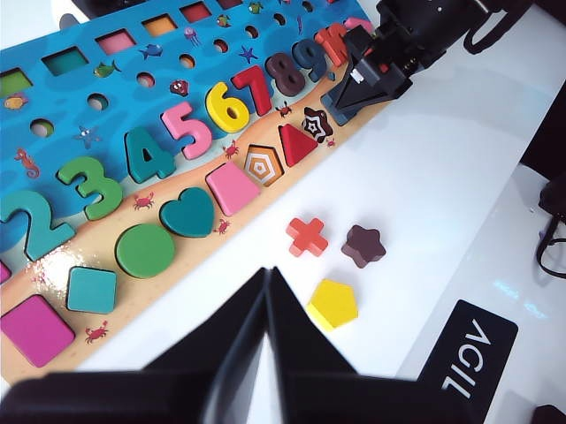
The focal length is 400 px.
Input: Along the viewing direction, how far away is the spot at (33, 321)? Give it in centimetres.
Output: I'd say 24.8 centimetres.
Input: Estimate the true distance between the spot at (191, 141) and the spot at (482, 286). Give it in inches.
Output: Looks like 12.1 inches.
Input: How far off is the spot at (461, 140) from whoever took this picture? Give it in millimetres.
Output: 456 millimetres.
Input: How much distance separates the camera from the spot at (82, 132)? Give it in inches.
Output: It's 11.6 inches away.
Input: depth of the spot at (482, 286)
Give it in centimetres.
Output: Roughly 39.5 centimetres from the viewpoint.
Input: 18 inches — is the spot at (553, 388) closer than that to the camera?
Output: yes
